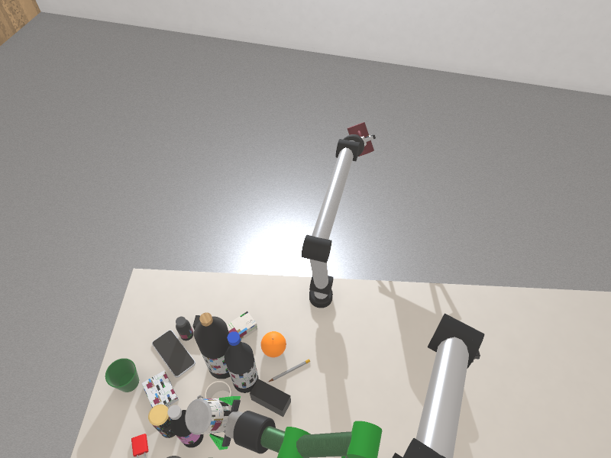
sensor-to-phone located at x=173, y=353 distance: 1.42 metres.
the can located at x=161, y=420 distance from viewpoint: 1.18 metres.
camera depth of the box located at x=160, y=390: 1.33 metres.
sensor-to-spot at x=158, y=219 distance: 2.54 metres.
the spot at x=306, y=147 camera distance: 2.89 metres.
